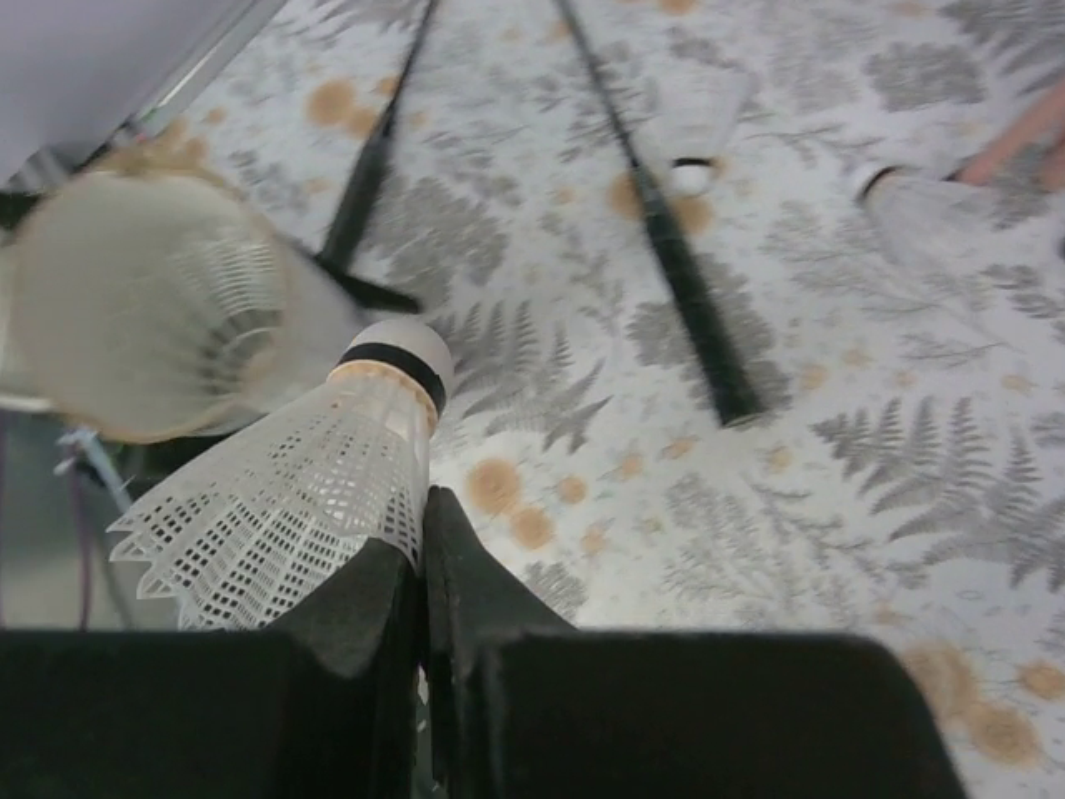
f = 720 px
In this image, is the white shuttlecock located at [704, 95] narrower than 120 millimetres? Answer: Yes
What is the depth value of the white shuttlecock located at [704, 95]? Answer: 526 millimetres
